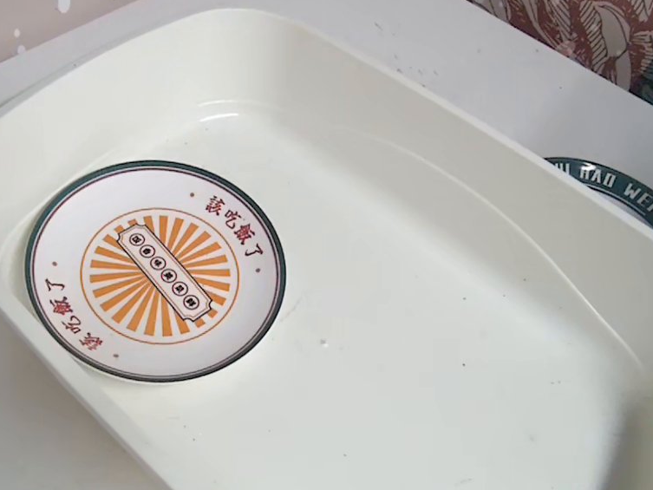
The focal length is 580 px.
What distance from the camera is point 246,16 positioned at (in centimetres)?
47.7

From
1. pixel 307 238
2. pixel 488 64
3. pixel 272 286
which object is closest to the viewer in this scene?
pixel 272 286

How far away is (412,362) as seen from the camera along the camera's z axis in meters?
0.42

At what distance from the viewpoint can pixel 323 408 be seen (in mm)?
380

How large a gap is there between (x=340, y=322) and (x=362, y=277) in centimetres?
4.5

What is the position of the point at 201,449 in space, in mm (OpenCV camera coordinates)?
(-76, 116, 338)

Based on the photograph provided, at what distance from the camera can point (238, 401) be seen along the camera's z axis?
0.36 meters

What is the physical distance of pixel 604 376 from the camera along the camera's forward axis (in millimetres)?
454

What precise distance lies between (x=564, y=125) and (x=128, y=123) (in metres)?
0.44

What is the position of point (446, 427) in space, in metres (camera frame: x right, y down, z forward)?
(0.074, 0.113, 0.399)

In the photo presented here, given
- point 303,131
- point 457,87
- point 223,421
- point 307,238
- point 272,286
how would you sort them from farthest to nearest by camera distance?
1. point 457,87
2. point 303,131
3. point 307,238
4. point 272,286
5. point 223,421

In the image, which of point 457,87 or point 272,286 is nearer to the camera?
point 272,286

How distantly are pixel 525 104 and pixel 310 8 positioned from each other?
9.62 inches

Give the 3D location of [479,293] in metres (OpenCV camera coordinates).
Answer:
(0.109, 0.037, 0.477)

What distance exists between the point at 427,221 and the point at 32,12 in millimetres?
404

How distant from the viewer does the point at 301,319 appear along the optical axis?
41.7cm

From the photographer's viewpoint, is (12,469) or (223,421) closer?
(12,469)

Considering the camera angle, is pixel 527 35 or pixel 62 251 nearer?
pixel 62 251

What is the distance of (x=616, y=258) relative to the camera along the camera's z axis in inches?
17.09

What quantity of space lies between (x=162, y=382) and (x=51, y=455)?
0.254 ft

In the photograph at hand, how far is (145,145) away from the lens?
0.46 m

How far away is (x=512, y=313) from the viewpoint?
0.47 metres

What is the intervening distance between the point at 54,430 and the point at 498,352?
311mm
